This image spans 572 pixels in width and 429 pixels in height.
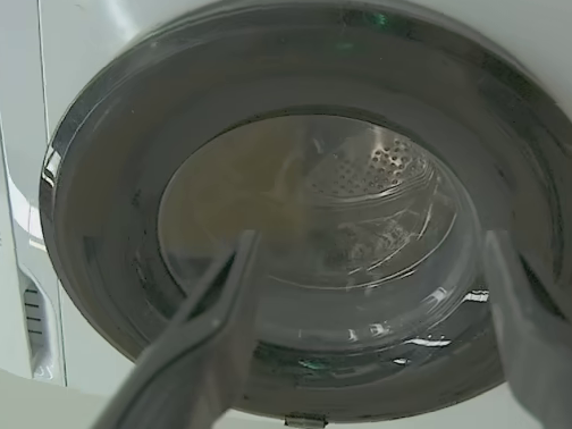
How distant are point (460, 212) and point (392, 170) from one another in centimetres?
7.9

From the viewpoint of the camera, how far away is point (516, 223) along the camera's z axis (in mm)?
453

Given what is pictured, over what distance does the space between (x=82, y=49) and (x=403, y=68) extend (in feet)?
0.787

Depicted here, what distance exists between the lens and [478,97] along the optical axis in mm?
377

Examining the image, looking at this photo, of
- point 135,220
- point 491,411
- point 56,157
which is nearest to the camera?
point 56,157

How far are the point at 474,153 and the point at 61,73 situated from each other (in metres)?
0.323

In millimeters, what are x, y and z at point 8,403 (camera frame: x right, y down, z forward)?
(-719, 493, 1557)

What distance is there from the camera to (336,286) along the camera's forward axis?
0.628 meters

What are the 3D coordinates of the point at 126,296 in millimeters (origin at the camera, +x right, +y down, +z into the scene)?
(-152, 79, 564)

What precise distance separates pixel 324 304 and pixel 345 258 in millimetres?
64

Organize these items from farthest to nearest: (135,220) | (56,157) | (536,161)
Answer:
(135,220) → (56,157) → (536,161)

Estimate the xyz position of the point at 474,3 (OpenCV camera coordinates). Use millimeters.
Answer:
(132, -149, 379)

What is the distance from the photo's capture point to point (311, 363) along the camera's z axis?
63.4 centimetres

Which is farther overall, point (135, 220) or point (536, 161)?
point (135, 220)

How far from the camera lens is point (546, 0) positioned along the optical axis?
1.218 feet

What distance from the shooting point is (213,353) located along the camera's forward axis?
90 mm

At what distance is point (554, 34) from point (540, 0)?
29 mm

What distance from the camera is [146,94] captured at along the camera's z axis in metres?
0.407

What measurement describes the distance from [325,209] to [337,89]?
189 millimetres

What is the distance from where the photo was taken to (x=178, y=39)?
37.6 cm

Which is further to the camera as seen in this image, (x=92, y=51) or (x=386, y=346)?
(x=386, y=346)

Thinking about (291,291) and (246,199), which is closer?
(246,199)

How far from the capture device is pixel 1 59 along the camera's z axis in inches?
18.01
